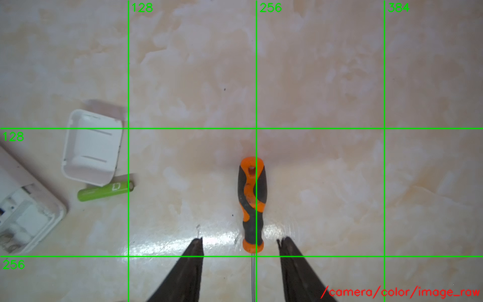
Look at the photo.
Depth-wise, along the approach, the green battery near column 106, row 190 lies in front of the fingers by 0.055 metres.
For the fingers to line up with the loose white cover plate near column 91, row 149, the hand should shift 0.126 metres left.
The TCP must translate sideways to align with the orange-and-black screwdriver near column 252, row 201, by 0.012 metres right.
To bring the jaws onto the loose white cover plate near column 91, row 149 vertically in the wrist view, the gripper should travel 0.024 metres up.
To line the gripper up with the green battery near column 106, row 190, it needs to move 0.113 metres left.
